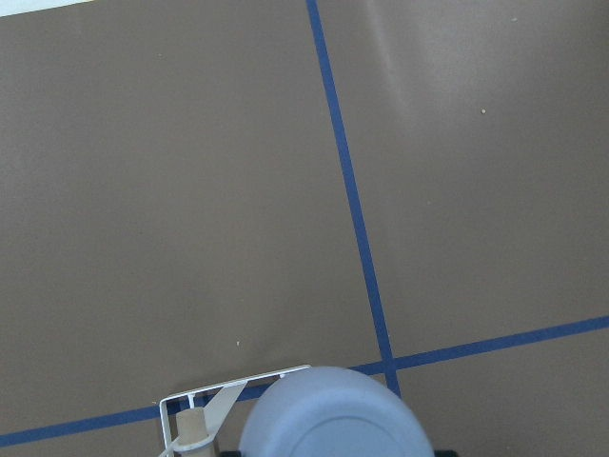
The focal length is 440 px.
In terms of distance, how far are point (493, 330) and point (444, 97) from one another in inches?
8.89

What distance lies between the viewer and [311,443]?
17.5cm

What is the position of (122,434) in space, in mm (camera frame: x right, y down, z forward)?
(-158, 177, 381)

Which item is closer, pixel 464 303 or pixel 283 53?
pixel 464 303

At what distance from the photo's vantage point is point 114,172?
0.420 m

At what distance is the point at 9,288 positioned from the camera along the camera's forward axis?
0.403 meters

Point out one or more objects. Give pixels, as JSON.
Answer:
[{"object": "wooden rod", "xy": [189, 429]}]

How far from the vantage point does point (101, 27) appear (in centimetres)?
44.5

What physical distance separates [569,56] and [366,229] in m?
0.272

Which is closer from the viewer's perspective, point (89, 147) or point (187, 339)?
point (187, 339)

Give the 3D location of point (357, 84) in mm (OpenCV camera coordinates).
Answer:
(52, -144, 435)

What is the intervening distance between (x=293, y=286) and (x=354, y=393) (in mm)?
220

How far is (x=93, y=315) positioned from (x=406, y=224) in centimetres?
29.8

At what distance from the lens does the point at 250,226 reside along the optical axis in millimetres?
412

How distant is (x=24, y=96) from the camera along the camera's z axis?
433 millimetres

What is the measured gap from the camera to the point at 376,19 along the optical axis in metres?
0.447

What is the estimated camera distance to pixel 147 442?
0.380m
